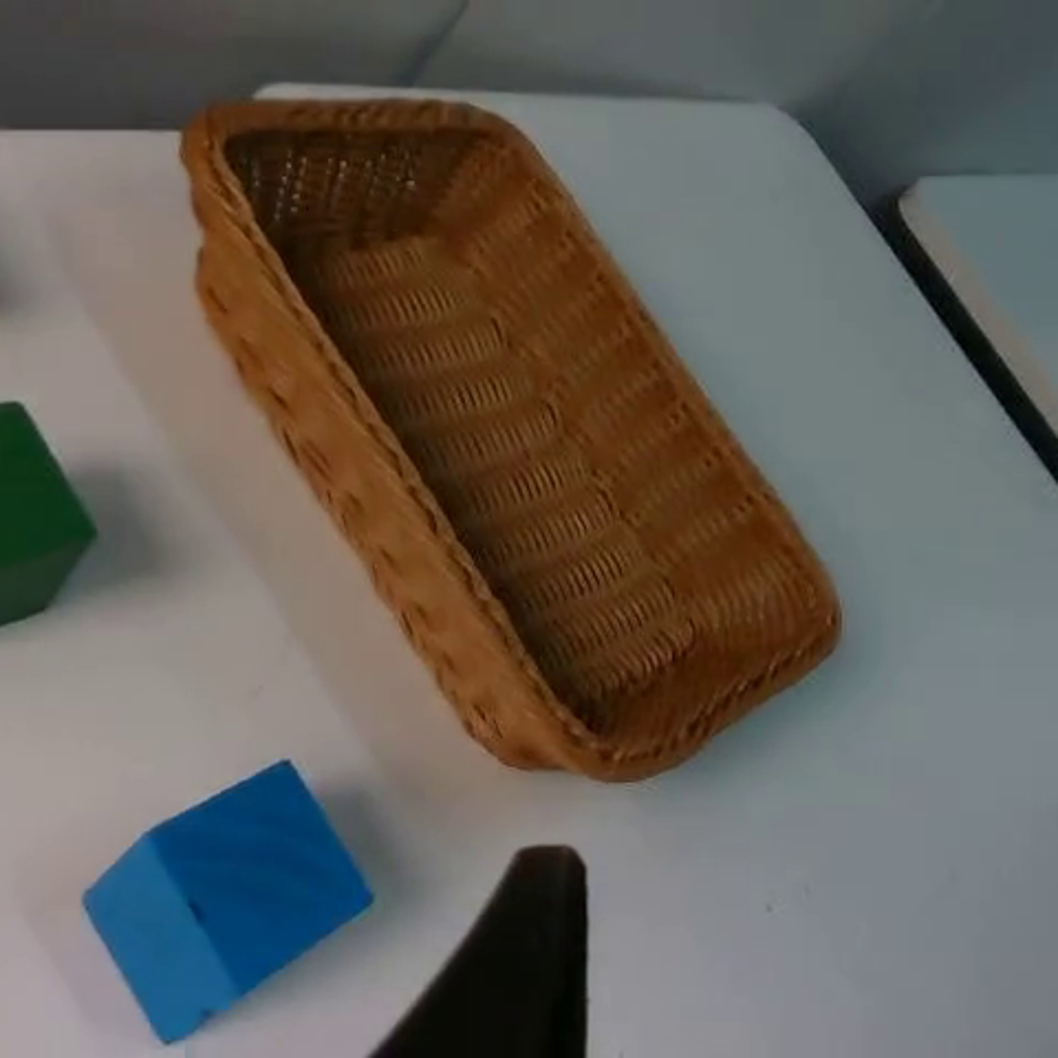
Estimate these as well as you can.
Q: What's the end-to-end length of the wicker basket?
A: 29.4 centimeters
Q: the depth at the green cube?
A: 38.8 centimeters
